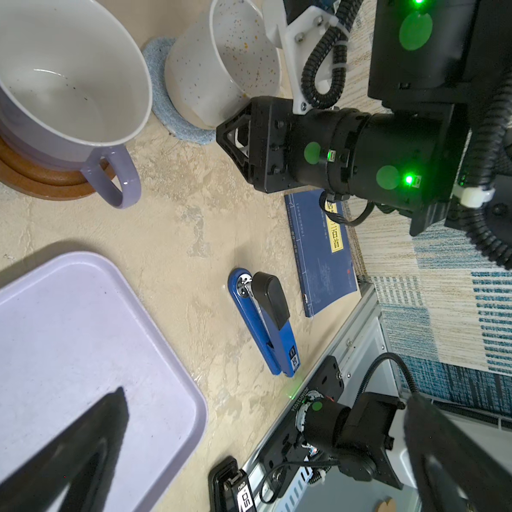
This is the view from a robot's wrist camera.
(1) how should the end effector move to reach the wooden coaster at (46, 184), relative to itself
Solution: 16.9 centimetres left, 3.1 centimetres up, 15.4 centimetres forward.
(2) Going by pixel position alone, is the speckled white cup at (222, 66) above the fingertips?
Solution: Yes.
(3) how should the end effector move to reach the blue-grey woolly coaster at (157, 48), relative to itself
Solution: 11.4 centimetres left, 12.7 centimetres up, 29.1 centimetres forward.
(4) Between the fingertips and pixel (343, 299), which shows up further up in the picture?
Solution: Pixel (343, 299).
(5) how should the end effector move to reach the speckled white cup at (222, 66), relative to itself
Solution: 3.8 centimetres left, 10.7 centimetres up, 21.9 centimetres forward.
